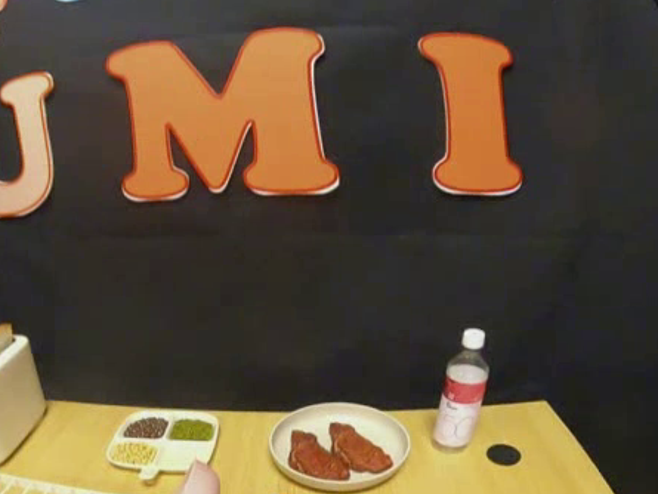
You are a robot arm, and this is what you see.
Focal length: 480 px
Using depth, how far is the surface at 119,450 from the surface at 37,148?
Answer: 24.0 in.
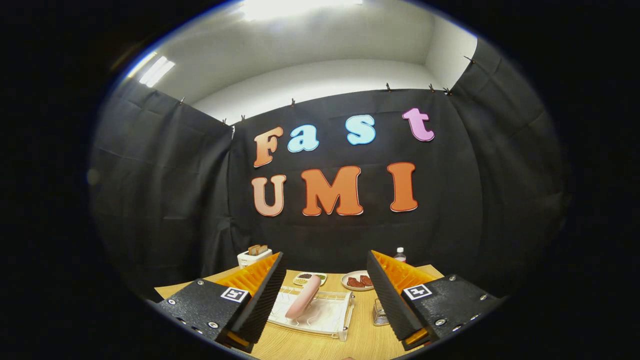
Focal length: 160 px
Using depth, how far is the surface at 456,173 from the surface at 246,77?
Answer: 102.1 in.
